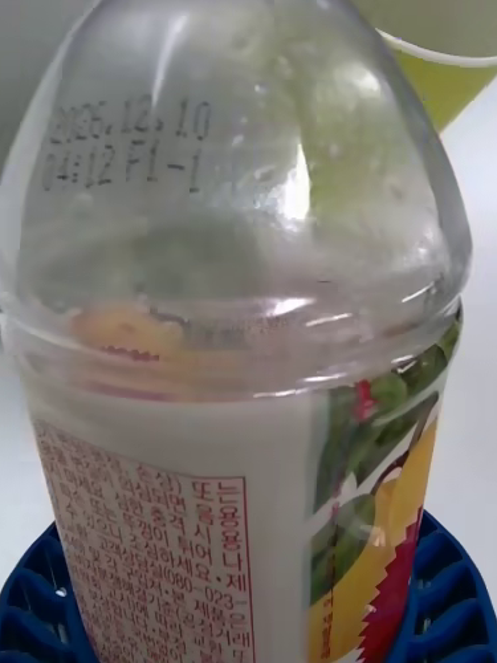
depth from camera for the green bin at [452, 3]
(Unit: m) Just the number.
0.451

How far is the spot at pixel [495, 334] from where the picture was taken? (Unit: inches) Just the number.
20.9

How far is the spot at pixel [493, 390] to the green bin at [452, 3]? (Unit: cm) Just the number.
35.4

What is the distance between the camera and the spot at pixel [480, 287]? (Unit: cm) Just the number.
54.8

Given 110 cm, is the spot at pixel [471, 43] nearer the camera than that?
Yes.

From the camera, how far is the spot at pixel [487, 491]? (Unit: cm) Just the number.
47.2

